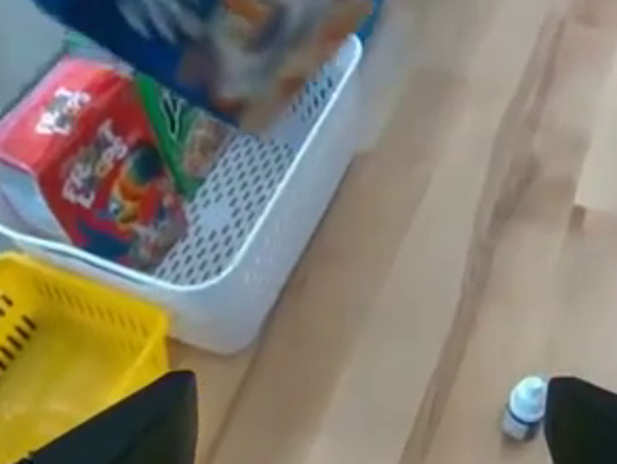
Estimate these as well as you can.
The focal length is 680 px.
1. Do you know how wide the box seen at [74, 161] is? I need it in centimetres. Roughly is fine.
Approx. 8 centimetres.
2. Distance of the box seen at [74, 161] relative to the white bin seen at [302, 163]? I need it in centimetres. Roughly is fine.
Approx. 11 centimetres.
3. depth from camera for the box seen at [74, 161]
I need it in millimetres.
Approx. 322 millimetres.
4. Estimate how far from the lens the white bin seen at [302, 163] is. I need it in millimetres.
Approx. 351 millimetres.
